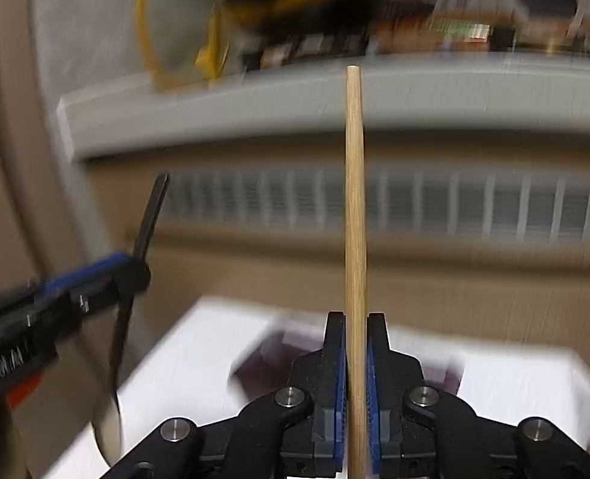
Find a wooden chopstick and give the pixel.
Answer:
[354,190]

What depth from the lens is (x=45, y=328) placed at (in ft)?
0.385

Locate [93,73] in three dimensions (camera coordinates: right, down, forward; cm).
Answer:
(-40.7, -31.1, 59.9)

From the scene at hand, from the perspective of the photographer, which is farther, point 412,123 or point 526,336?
point 526,336

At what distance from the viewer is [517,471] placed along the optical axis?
5.4 cm

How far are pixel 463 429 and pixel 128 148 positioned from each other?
0.599 meters

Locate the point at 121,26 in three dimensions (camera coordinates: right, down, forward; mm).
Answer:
(-383, -431, 625)

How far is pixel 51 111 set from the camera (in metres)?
0.535

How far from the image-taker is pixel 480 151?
12.62 inches

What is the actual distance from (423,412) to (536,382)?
0.383 meters

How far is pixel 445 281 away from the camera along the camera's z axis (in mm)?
405

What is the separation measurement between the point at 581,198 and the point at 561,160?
47 millimetres

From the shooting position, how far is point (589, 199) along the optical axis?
284mm

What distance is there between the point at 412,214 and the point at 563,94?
0.663ft

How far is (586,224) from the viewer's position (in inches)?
11.61

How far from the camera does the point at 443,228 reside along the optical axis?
0.375 meters

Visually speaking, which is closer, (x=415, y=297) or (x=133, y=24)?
(x=415, y=297)

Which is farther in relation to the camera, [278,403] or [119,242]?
[119,242]
